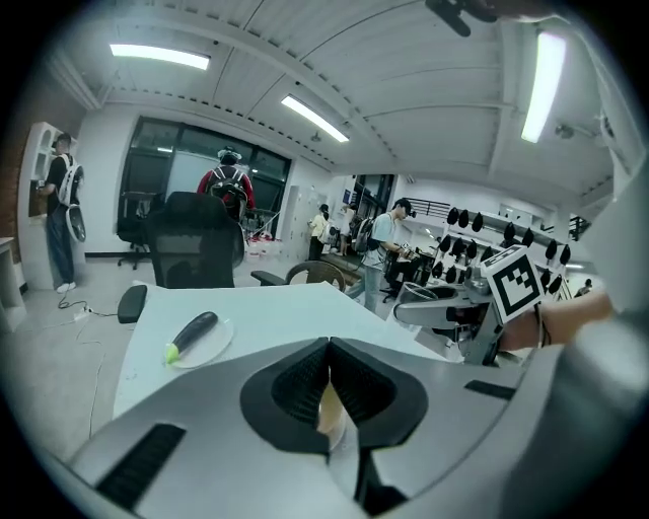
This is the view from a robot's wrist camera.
From the lens, the dark eggplant at x=195, y=336 is about 0.8 feet away.
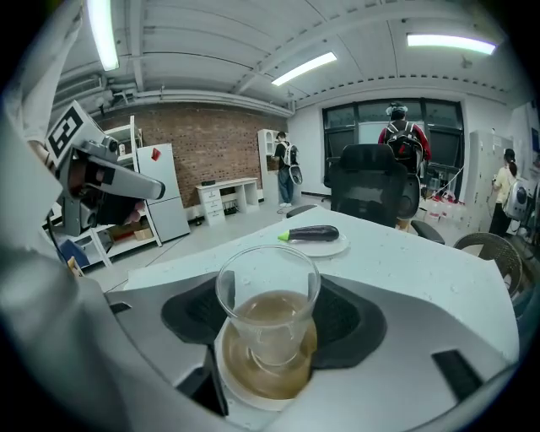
From the lens, pixel x=218, y=110 is about 7.7 feet away.
